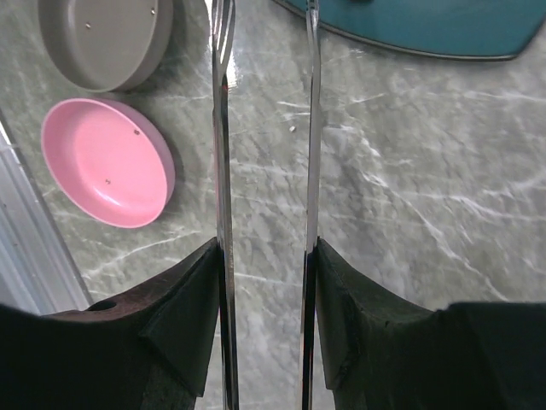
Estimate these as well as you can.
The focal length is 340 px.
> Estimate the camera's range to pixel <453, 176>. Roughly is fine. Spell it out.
twenty-five centimetres
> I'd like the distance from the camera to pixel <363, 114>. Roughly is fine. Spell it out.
twenty-five centimetres
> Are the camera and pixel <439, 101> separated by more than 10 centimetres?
yes
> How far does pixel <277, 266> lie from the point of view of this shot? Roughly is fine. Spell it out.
thirty-one centimetres
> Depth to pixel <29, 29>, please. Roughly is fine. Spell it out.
twenty-seven centimetres
